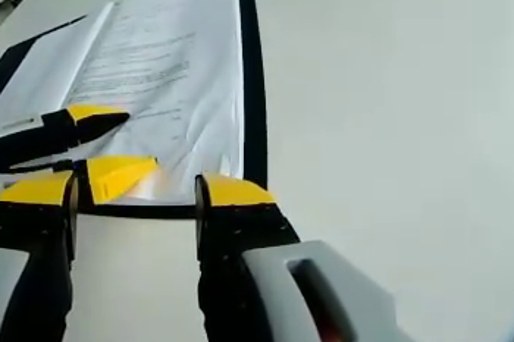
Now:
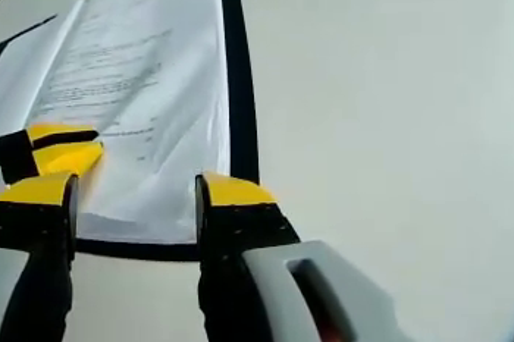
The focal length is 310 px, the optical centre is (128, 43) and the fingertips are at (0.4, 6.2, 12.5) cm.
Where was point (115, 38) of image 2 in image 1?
[144, 38]
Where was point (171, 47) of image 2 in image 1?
[195, 48]
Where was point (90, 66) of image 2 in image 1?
[122, 61]
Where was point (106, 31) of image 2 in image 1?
[135, 32]
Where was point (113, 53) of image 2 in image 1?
[143, 51]
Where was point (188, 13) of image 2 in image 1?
[210, 20]
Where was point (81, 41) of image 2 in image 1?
[113, 39]
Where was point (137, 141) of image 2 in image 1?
[168, 121]
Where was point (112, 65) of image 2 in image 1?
[142, 61]
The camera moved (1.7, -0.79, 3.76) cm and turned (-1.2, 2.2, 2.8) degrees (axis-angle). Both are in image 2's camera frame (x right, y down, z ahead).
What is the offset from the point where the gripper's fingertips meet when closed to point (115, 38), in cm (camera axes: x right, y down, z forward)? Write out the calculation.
Match in image 1: (144, 38)
Lens distortion: small
Without the rotation = (144, 38) rotated by (1.2, -2.2, -2.8) degrees = (132, 31)
Disparity in x = 132 − 115 = 17 px
Pixels from centre = 132 − 128 = 4 px
Depth = (focal length × move right − pixels from centre × move ahead) ÷ disparity = (310 × 1.7 − 4 × 3.76) ÷ 17 = (527 − 15.04) ÷ 17 = 511.96 ÷ 17 = 30.1 cm
Right of the camera = (x − centre x) × depth ÷ focal length = (115 − 128) × 30.1 ÷ 310 = -1.3 cm
Down from the camera = (y − centre y) × depth ÷ focal length = (38 − 43) × 30.1 ÷ 310 = -0.5 cm
From the fingertips = (right, down, depth) − fingertips = (-1.3, -0.5, 30.1) − (0.4, 6.2, 12.5) = (-1.7, -6.7, 17.6) cm
Is that point where the fingertips would close? no
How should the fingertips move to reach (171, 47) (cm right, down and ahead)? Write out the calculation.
Match in image 1: (195, 48)
Lens distortion: too large to triangulate
Depth by eye ≈ 24.0 cm
Right of the camera = (x − centre x) × depth ÷ focal length = (171 − 128) × 24.0 ÷ 310 = 3.3 cm
Down from the camera = (y − centre y) × depth ÷ focal length = (47 − 43) × 24.0 ÷ 310 = 0.3 cm
From the fingertips = (right, down, depth) − fingertips = (3.3, 0.3, 24.0) − (0.4, 6.2, 12.5) = (2.9, -5.9, 11.5) cm
Is that point where the fingertips would close? no
